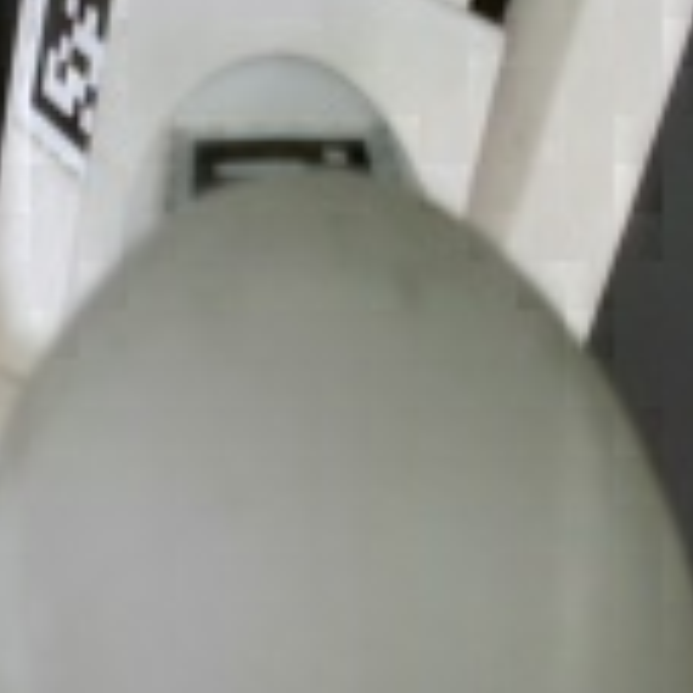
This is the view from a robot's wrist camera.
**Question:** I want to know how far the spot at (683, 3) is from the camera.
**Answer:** It's about 18.1 cm away.

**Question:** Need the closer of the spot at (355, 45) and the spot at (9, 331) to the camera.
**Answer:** The spot at (355, 45) is closer to the camera.

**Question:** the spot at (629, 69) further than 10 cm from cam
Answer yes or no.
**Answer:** Yes

